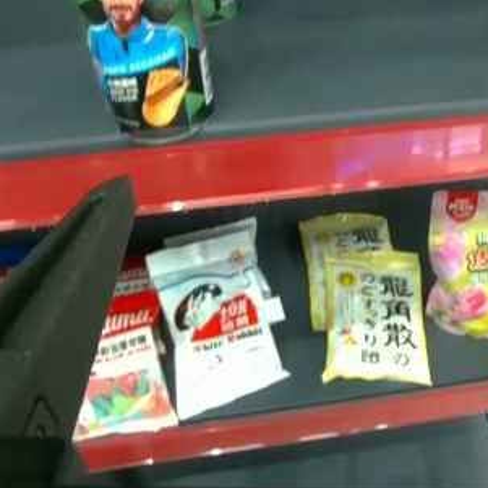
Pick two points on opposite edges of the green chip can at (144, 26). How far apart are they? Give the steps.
Real span ≈ 6.1 cm
Opposite edges: (86, 34), (202, 19)
Apparent span = √((202 - 86)² + (34 - 19)²) = 117 px
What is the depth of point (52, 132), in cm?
33.2
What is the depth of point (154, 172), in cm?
32.4
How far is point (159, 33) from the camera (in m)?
0.275
